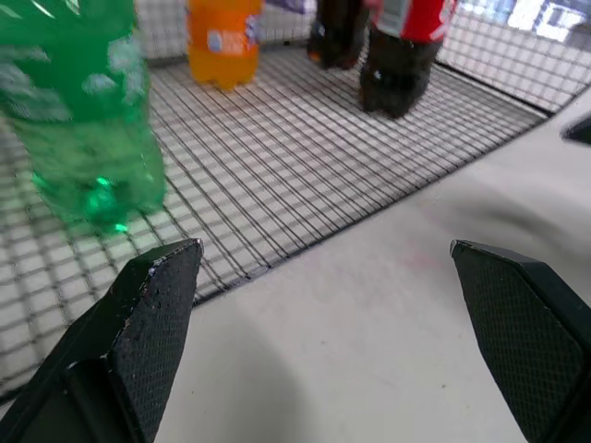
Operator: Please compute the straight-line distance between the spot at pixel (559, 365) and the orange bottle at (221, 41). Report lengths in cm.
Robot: 30 cm.
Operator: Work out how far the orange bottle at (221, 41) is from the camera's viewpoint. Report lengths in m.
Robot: 0.29 m.
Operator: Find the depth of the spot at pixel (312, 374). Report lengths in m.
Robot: 0.14 m.
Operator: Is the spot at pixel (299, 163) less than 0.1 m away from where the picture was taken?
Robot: No.
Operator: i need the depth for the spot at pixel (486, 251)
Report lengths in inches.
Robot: 3 in.
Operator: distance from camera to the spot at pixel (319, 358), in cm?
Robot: 15 cm.
